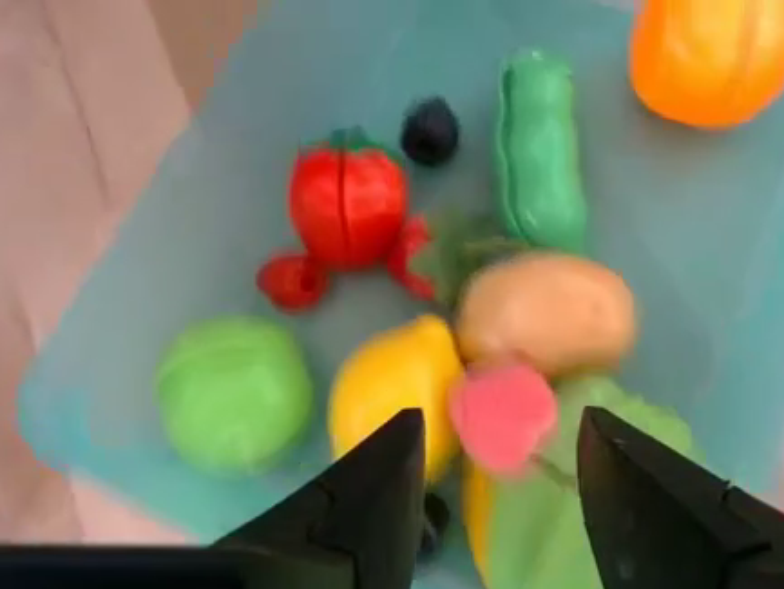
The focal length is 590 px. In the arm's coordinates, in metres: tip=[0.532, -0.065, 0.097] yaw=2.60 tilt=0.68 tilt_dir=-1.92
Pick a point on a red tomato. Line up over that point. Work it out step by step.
Red tomato: pixel (348, 196)
Where the gripper would land: (519, 464)
Error right in the picture ≈ -0.052 m
Error up in the picture ≈ 0.086 m
Picture right, in the arm's axes = (cos(yaw), sin(yaw)) = (cos(2.60), sin(2.60)) = (-0.857, 0.516)
Picture up, in the arm's axes = (-sin(yaw), cos(yaw)) = (-0.516, -0.857)
Move = error right × picture right + error up × picture up = -0.052 × (-0.857, 0.516) + 0.086 × (-0.516, -0.857) = (0.000, -0.101) m
Goal = tip + move = (0.532, -0.065) + (0.000, -0.101) = (0.532, -0.166) m
Distance to move = √(0.000² + (-0.101)²) = 0.101 m
Already lined up (within 0.02 m)? 0.101 ≥ 0.02, so no
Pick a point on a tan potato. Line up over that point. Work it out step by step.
Tan potato: pixel (549, 312)
Where the gripper would land: (519, 464)
Error right in the picture ≈ 0.010 m
Error up in the picture ≈ 0.045 m
Picture right, in the arm's axes = (cos(yaw), sin(yaw)) = (cos(2.60), sin(2.60)) = (-0.857, 0.516)
Picture up, in the arm's axes = (-sin(yaw), cos(yaw)) = (-0.516, -0.857)
Move = error right × picture right + error up × picture up = 0.010 × (-0.857, 0.516) + 0.045 × (-0.516, -0.857) = (-0.032, -0.033) m
Goal = tip + move = (0.532, -0.065) + (-0.032, -0.033) = (0.500, -0.098) m
Distance to move = √((-0.032)² + (-0.033)²) = 0.046 m
Already lined up (within 0.02 m)? 0.046 ≥ 0.02, so no
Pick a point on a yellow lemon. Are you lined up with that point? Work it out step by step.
Yellow lemon: pixel (392, 385)
Where the gripper would land: (519, 464)
Error right in the picture ≈ -0.036 m
Error up in the picture ≈ 0.024 m
Picture right, in the arm's axes = (cos(yaw), sin(yaw)) = (cos(2.60), sin(2.60)) = (-0.857, 0.516)
Picture up, in the arm's axes = (-sin(yaw), cos(yaw)) = (-0.516, -0.857)
Move = error right × picture right + error up × picture up = -0.036 × (-0.857, 0.516) + 0.024 × (-0.516, -0.857) = (0.018, -0.039) m
Goal = tip + move = (0.532, -0.065) + (0.018, -0.039) = (0.550, -0.104) m
Distance to move = √(0.018² + (-0.039)²) = 0.043 m
Lined up (within 0.02 m)? 0.043 ≥ 0.02, so no
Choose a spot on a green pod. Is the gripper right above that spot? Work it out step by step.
Green pod: pixel (540, 149)
Where the gripper would land: (519, 464)
Error right in the picture ≈ 0.011 m
Error up in the picture ≈ 0.107 m
Picture right, in the arm's axes = (cos(yaw), sin(yaw)) = (cos(2.60), sin(2.60)) = (-0.857, 0.516)
Picture up, in the arm's axes = (-sin(yaw), cos(yaw)) = (-0.516, -0.857)
Move = error right × picture right + error up × picture up = 0.011 × (-0.857, 0.516) + 0.107 × (-0.516, -0.857) = (-0.065, -0.086) m
Goal = tip + move = (0.532, -0.065) + (-0.065, -0.086) = (0.467, -0.151) m
Distance to move = √((-0.065)² + (-0.086)²) = 0.108 m
Lined up (within 0.02 m)? 0.108 ≥ 0.02, so no
